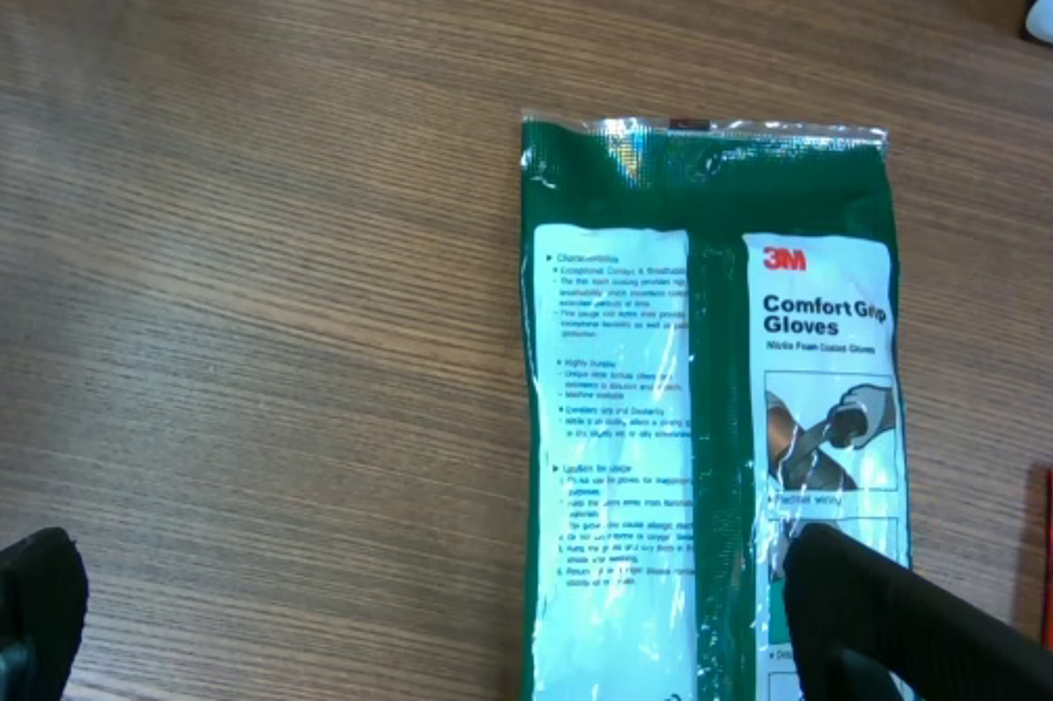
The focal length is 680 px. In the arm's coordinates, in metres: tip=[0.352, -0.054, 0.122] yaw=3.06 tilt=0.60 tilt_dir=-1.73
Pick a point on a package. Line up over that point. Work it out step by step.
Package: at (710, 254)
Spot straight below the gripper: (413, 483)
Gap right in the image ≈ 0.099 m
Gap up in the image ≈ 0.078 m
Image right, in the arm's axes = (cos(yaw), sin(yaw)) = (cos(3.06), sin(3.06)) = (-0.997, 0.082)
Image up, in the arm's axes = (-sin(yaw), cos(yaw)) = (-0.082, -0.997)
Move = gap right × image right + gap up × image up = 0.099 × (-0.997, 0.082) + 0.078 × (-0.082, -0.997) = (-0.105, -0.070) m
Target = tip + move = (0.352, -0.054) + (-0.105, -0.070) = (0.247, -0.124) m
Distance to move = √((-0.105)² + (-0.070)²) = 0.126 m
Lined up before moving (within 0.02 m)? 0.126 ≥ 0.02, so no
